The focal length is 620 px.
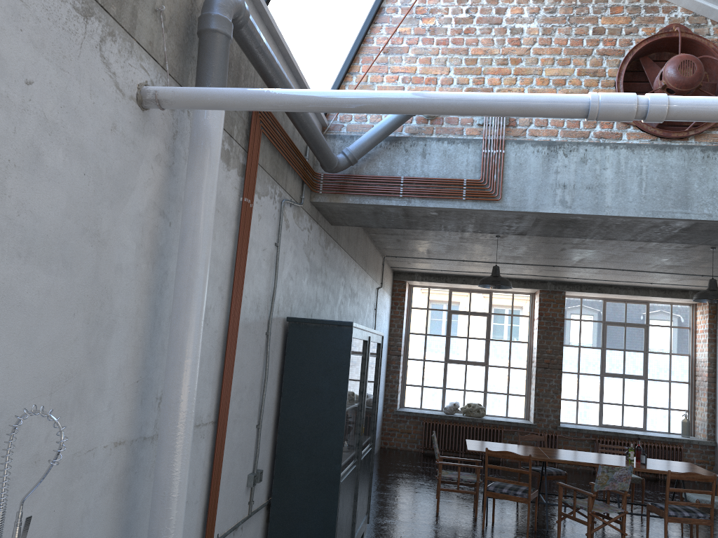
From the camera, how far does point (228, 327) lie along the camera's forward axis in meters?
3.89

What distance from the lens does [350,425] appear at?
5.54 metres

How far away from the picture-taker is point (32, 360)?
7.02ft

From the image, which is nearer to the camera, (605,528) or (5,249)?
(5,249)

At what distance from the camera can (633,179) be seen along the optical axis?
216 inches

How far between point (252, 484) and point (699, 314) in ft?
39.9

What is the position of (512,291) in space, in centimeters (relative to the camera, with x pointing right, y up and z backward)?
(352, -51, -1422)

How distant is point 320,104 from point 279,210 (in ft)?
7.82

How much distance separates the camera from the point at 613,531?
26.7ft

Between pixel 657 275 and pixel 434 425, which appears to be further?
pixel 434 425

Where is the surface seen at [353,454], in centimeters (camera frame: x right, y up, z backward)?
(-5, -176, -586)

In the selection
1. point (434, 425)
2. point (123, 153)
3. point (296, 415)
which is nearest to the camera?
point (123, 153)

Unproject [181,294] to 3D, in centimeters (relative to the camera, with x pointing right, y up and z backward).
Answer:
(-80, -12, -281)

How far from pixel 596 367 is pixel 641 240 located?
832cm

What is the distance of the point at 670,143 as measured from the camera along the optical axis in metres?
5.58

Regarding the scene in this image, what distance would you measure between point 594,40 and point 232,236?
13.2ft

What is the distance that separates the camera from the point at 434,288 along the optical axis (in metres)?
14.7

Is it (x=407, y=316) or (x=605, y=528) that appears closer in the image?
(x=605, y=528)

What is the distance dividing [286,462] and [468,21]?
4.41 meters

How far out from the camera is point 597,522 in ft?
27.9

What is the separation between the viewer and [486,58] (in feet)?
19.5

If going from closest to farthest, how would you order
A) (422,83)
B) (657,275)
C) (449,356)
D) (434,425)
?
(422,83) → (657,275) → (434,425) → (449,356)

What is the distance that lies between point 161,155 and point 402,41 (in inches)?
150
